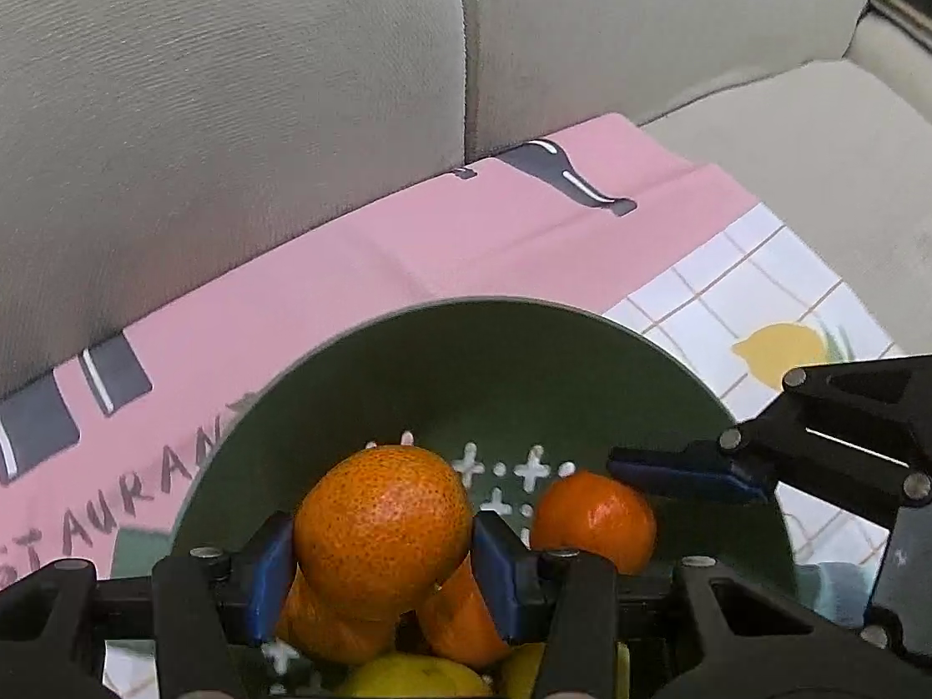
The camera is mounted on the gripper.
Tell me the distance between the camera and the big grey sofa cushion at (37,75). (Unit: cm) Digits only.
19.3
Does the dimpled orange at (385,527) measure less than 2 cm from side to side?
No
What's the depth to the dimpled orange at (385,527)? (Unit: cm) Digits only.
13.7
